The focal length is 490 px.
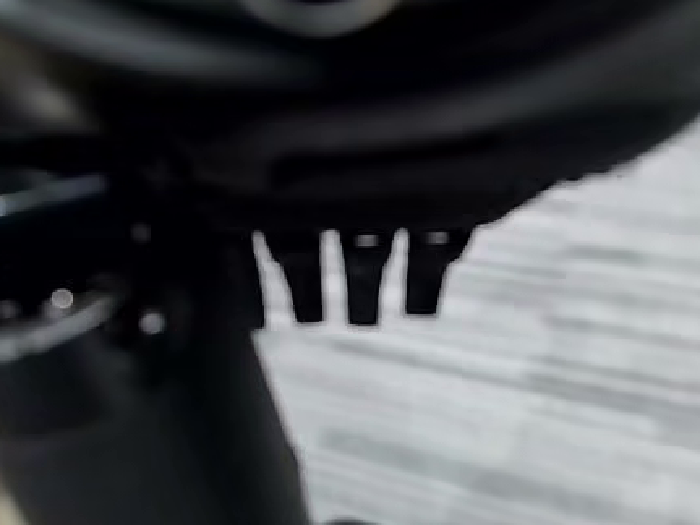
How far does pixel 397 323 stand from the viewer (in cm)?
64.4

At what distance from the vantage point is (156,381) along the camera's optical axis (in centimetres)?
7.5

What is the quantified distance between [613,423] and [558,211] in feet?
0.900

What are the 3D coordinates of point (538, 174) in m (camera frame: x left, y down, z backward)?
(-0.025, -0.012, -0.067)

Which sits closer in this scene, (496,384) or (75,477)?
(75,477)

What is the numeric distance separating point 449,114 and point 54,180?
0.161ft

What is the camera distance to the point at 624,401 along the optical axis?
1.764ft

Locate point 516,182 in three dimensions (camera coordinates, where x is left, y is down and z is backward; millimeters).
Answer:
(-23, -11, -69)

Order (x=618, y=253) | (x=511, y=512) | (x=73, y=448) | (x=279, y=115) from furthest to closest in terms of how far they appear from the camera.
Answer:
(x=618, y=253), (x=511, y=512), (x=73, y=448), (x=279, y=115)

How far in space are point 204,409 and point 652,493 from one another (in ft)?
1.920

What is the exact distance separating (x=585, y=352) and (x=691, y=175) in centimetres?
26.2

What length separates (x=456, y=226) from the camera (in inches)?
3.32

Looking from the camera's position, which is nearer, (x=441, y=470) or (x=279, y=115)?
(x=279, y=115)

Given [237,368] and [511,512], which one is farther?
[511,512]

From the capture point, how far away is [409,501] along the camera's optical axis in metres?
0.548

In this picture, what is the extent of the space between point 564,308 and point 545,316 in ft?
0.082

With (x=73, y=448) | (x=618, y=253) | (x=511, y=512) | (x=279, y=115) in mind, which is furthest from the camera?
(x=618, y=253)

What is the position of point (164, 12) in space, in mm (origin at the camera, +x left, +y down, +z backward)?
(16, -21, -45)

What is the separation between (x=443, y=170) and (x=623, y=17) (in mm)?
23

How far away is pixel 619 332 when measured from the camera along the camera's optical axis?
569 millimetres

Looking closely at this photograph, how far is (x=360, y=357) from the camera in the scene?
638 mm

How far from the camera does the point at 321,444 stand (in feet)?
1.979

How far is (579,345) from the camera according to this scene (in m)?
0.574
